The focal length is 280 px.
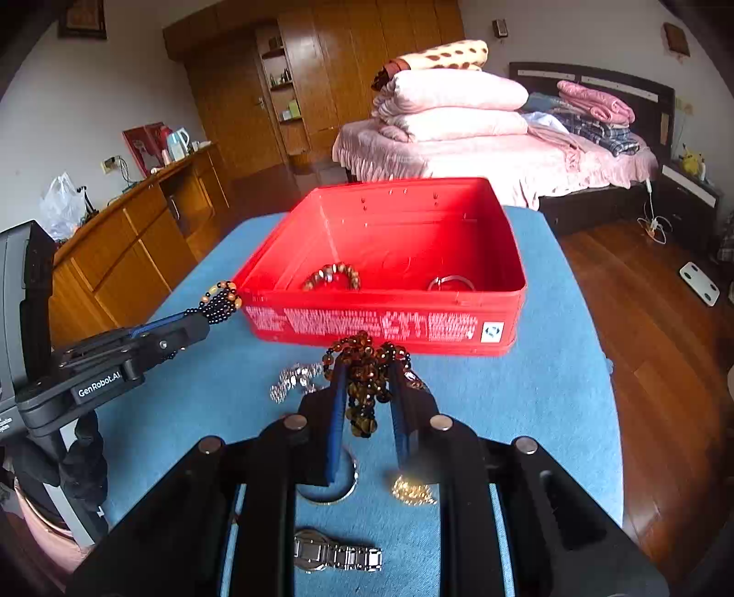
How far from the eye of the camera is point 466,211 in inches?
14.14

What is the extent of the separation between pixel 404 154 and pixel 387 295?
0.943 m

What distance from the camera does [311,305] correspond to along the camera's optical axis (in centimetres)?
21.7

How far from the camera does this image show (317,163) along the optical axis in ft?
10.285

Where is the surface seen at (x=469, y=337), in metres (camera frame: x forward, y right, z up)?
(0.203, 0.076, -0.027)

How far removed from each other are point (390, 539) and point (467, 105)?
131.4cm

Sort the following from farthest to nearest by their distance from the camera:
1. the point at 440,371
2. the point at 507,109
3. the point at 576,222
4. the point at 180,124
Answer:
the point at 180,124
the point at 576,222
the point at 507,109
the point at 440,371

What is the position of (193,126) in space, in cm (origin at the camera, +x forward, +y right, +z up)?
(256.1, -221.9, 223.1)

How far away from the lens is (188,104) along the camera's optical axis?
7.781 ft

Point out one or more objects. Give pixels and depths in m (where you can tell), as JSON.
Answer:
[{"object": "brown bead bracelet", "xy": [329, 274]}, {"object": "metal watch", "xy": [337, 557]}, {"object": "brown amber bead necklace", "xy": [367, 381]}, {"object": "blue table", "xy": [527, 391], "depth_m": 0.182}, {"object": "gold chain", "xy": [413, 492]}, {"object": "silver chain", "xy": [293, 379]}]

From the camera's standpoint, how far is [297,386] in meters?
0.227

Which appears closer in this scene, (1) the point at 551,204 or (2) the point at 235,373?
(2) the point at 235,373

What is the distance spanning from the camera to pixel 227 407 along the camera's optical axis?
220 mm

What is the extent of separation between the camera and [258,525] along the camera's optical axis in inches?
1.54

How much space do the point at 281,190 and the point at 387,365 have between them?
9.298 feet

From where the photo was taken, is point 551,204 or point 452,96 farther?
point 551,204

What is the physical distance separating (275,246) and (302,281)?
2.13 inches

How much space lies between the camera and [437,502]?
139mm
